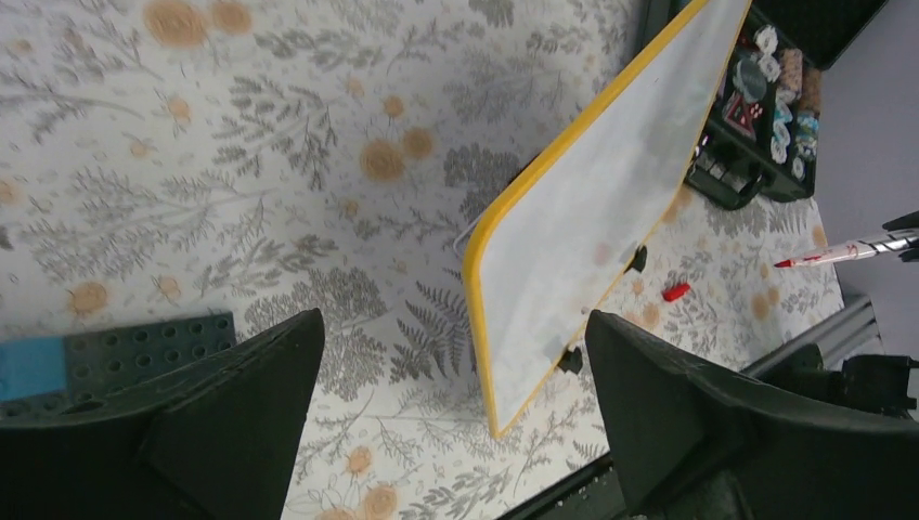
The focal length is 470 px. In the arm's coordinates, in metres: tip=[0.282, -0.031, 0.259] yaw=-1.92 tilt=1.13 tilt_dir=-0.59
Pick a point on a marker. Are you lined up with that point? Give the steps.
Marker: at (891, 243)
Going straight down, the gripper lands at: (316, 342)
Offset right in the picture: about 0.218 m
Offset up in the picture: about 0.044 m
Picture right, in the arm's axes = (cos(yaw), sin(yaw)) = (cos(-1.92), sin(-1.92)) = (-0.342, -0.940)
Picture up, in the arm's axes = (-sin(yaw), cos(yaw)) = (0.940, -0.342)
Move = offset right * picture right + offset up * picture up = 0.218 * (-0.342, -0.940) + 0.044 * (0.940, -0.342) = (-0.033, -0.220) m
Goal = tip + move = (0.282, -0.031) + (-0.033, -0.220) = (0.249, -0.251) m
Length of the move = sqrt((-0.033)^2 + (-0.220)^2) = 0.222 m
Lined up (within 0.02 m)? 0.222 >= 0.02, so no
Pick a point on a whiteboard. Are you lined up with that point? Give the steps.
Whiteboard: at (562, 228)
Going straight down, the gripper lands at: (316, 342)
Offset right in the picture: about 0.097 m
Offset up in the picture: about 0.060 m
Picture right, in the arm's axes = (cos(yaw), sin(yaw)) = (cos(-1.92), sin(-1.92)) = (-0.342, -0.940)
Picture up, in the arm's axes = (-sin(yaw), cos(yaw)) = (0.940, -0.342)
Move = offset right * picture right + offset up * picture up = 0.097 * (-0.342, -0.940) + 0.060 * (0.940, -0.342) = (0.023, -0.112) m
Goal = tip + move = (0.282, -0.031) + (0.023, -0.112) = (0.305, -0.143) m
Length of the move = sqrt(0.023^2 + (-0.112)^2) = 0.114 m
Lined up (within 0.02 m)? 0.114 >= 0.02, so no
